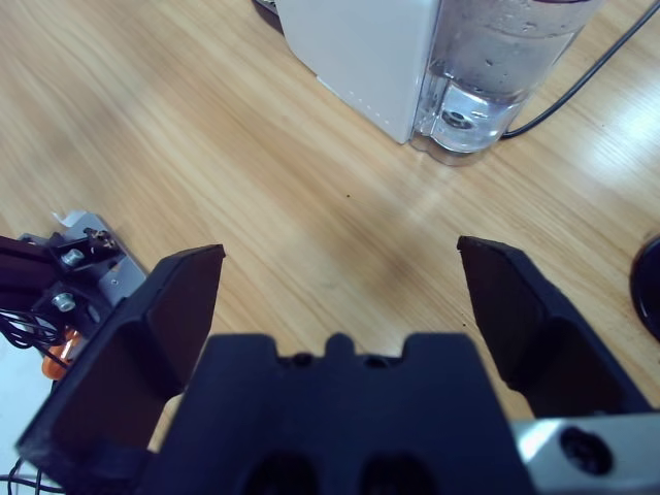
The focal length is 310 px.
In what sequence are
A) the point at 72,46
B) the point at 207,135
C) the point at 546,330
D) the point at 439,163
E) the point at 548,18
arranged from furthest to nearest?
the point at 72,46 → the point at 207,135 → the point at 439,163 → the point at 548,18 → the point at 546,330

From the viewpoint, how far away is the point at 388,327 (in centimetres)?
27.4

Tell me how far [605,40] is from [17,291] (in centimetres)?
60.8

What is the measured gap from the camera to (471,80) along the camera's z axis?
0.202 meters

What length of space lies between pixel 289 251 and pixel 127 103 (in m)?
0.268

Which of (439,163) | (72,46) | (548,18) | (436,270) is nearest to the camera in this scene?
(548,18)

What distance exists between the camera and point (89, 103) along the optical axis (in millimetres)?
356

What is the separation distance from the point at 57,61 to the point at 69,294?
1.086 feet

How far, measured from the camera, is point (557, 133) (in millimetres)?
297

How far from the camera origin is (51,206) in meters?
0.332

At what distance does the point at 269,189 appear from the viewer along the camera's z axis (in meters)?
0.312

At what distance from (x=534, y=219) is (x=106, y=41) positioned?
539 millimetres

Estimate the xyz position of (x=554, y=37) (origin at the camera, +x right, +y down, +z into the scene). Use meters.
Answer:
(0.115, -0.119, 0.158)

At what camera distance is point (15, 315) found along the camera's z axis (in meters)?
0.247

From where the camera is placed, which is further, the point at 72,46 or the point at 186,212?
the point at 72,46

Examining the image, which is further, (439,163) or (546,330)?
(439,163)

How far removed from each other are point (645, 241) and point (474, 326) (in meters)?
0.174

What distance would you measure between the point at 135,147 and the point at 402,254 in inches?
12.31

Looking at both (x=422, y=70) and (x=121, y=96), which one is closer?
(x=422, y=70)

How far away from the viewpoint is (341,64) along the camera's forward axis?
27.8 centimetres

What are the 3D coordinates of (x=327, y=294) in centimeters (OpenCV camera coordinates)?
(-1.0, 3.0, 28.5)

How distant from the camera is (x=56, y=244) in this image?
0.283m

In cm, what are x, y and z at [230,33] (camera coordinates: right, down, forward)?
(-12.8, -27.0, 35.8)
